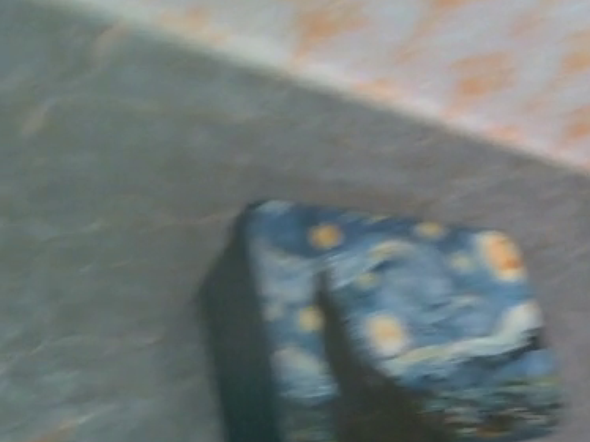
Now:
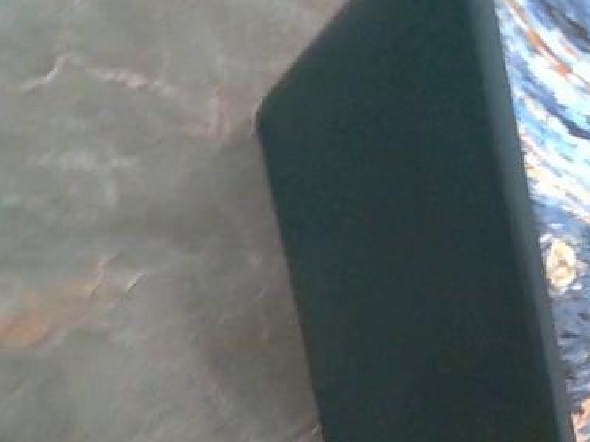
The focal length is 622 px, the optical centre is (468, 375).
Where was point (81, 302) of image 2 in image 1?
[62, 432]
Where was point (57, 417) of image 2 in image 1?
out of view
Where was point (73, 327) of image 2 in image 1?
out of view
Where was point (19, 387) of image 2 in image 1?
out of view
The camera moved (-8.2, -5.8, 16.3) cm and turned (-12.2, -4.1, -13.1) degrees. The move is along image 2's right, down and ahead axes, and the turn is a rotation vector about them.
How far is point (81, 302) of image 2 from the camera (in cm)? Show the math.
Match in image 1: (62, 432)
Lens distortion: small
With the camera's turn undone = (62, 432) rotated by (12.2, 4.1, 13.1) degrees = (128, 214)
Disparity in y = 214 - 302 = -88 px
Pixels from centre = 214 - 375 = -161 px
Depth = (focal length × move down - pixels from centre × move ahead) / disparity = (622 × (-5.8) - (-161) × 16.3) / (-88) = (-3607.6 - (-2624.3)) / (-88) = -983.3 / (-88) = 11.2 cm
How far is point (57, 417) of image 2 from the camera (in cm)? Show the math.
Match in image 1: out of view, so can't triangulate
Depth ≈ 10.6 cm
